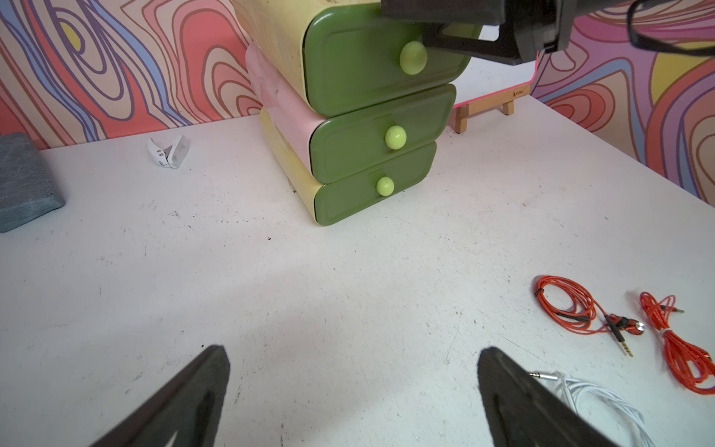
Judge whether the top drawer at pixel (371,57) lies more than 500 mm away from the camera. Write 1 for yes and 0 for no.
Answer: 0
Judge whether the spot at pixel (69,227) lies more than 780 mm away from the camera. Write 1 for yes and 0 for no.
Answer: 0
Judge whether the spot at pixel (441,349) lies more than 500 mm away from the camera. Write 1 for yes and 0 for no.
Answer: 0
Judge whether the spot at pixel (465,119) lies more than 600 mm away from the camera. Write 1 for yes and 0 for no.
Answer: 0
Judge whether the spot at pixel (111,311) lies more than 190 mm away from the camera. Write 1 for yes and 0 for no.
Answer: 1
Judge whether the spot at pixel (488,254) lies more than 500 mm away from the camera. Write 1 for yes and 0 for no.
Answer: 0
